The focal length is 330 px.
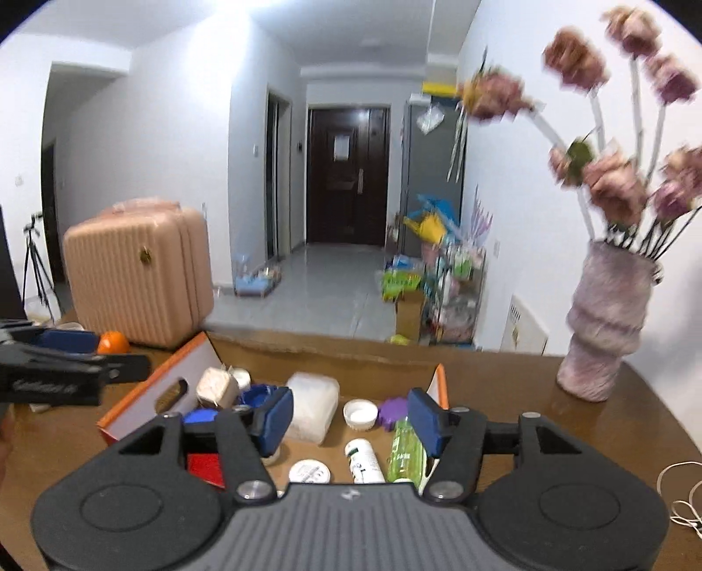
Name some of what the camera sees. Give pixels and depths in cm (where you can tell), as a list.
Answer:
- white cable [677, 520]
- orange [113, 343]: 44.5 cm
- white cap [361, 413]: 38.2 cm
- frosted plastic box [313, 406]: 35.9 cm
- green bottle [406, 453]: 30.4 cm
- pink suitcase [136, 277]: 45.8 cm

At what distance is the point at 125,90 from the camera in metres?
2.137

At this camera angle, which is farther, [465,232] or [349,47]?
[349,47]

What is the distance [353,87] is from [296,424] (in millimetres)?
4838

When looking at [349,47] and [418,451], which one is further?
[349,47]

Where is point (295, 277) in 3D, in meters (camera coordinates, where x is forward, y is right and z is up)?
(3.446, -0.606, 0.401)

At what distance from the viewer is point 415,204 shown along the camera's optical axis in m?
2.796

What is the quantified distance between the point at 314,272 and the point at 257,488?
11.787 ft

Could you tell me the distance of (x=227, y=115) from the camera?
7.328 ft

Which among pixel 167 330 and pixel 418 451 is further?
pixel 167 330

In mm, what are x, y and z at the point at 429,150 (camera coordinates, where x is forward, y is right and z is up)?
(2590, 689, 1462)

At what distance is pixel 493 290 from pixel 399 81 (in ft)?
12.227

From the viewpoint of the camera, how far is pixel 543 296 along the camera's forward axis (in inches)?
41.73

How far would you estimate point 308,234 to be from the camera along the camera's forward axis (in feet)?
15.822

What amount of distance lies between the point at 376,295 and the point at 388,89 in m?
3.108

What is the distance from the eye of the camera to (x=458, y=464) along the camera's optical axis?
70mm

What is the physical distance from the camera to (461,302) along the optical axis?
2005 millimetres

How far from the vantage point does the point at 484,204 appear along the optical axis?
1960 mm
